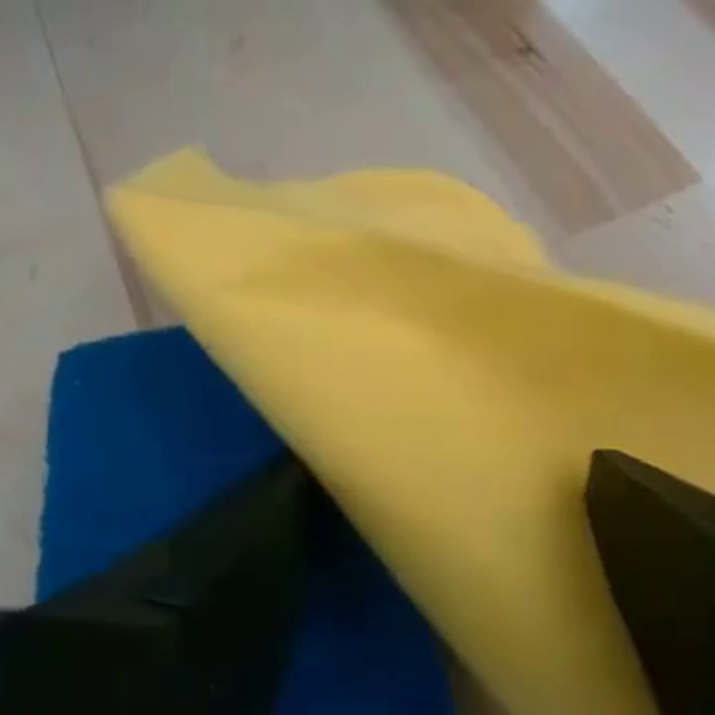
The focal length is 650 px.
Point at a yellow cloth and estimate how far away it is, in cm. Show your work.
Position in the image: (443, 366)
Edge pixels: (468, 663), (605, 282)
Apparent size = sqrt((605 - 468)**2 + (663 - 282)**2) = 405 px
True size ~ 6.8 cm
Depth = focal length * true size / apparent size = 650 * 6.8 / 405 = 10.9 cm
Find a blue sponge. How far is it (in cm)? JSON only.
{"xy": [161, 435], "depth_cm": 11.2}
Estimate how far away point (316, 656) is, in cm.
9.6
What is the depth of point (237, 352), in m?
0.108
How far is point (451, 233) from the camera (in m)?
0.134
